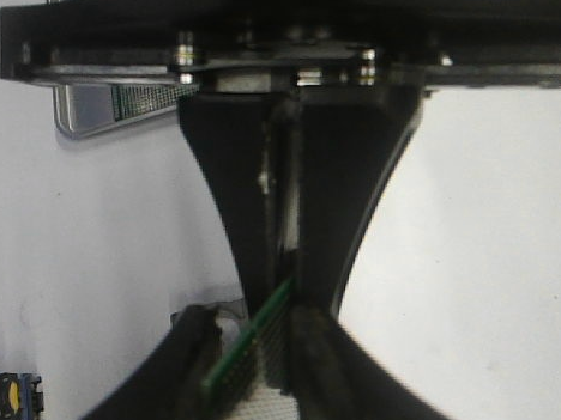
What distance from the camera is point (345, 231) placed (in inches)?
5.00

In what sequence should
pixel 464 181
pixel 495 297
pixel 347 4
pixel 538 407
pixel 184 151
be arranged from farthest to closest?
pixel 184 151, pixel 464 181, pixel 495 297, pixel 538 407, pixel 347 4

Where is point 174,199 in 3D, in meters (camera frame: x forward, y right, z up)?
(0.364, -0.066, 0.007)

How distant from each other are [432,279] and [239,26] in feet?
0.766

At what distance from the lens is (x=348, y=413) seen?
76 millimetres

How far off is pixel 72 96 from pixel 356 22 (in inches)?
13.19

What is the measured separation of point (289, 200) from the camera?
13.0 cm

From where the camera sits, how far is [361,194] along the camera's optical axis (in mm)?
124

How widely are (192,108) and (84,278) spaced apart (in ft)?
0.849

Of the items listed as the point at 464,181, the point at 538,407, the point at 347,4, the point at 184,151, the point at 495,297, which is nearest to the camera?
the point at 347,4

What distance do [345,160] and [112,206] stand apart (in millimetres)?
276

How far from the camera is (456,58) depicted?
0.383 ft

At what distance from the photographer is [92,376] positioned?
0.334 m

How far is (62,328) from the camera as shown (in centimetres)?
34.7

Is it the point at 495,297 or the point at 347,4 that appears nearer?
the point at 347,4

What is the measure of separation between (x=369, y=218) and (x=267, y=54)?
41mm

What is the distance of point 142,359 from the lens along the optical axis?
1.090 ft

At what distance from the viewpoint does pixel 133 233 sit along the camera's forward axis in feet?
1.182

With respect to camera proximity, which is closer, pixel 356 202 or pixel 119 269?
pixel 356 202

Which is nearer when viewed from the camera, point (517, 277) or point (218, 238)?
point (517, 277)

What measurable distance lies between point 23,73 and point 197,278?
223 mm

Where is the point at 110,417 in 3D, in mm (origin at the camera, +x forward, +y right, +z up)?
(75, -22, -27)

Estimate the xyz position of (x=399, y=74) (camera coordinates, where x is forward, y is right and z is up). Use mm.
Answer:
(117, 23, 27)
